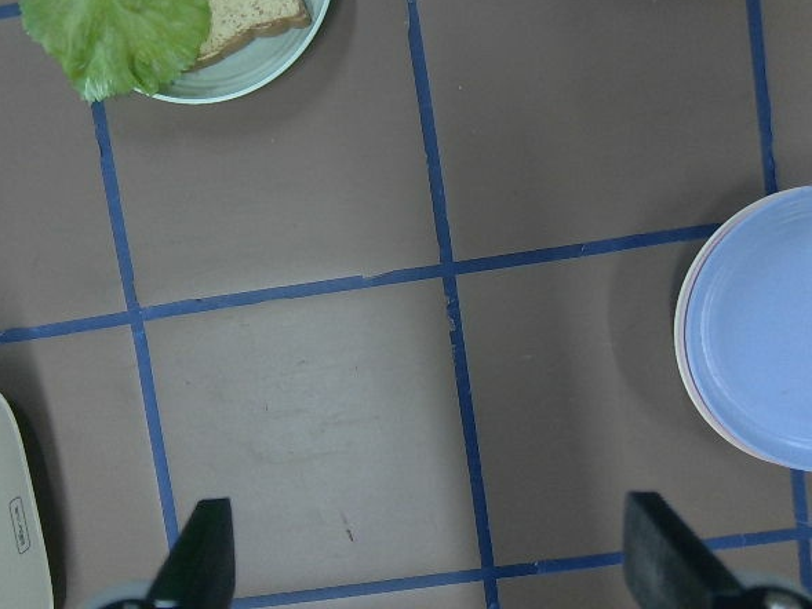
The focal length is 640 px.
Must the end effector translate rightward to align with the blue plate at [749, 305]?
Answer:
yes
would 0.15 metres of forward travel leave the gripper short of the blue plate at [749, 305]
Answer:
yes
